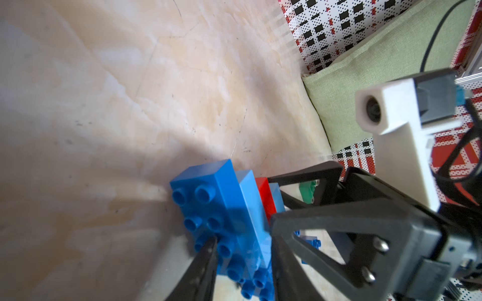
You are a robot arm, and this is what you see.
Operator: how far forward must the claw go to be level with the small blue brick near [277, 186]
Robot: 5.9 centimetres.
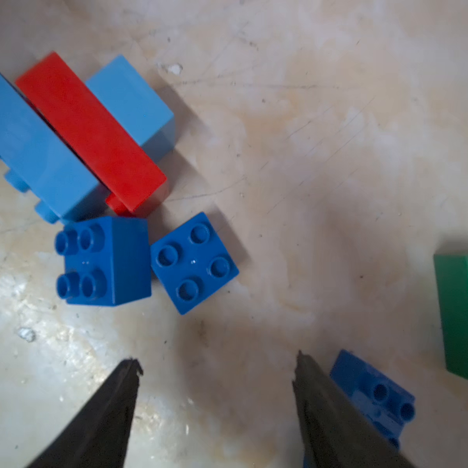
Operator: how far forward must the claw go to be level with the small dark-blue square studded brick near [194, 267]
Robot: 3.4 centimetres.
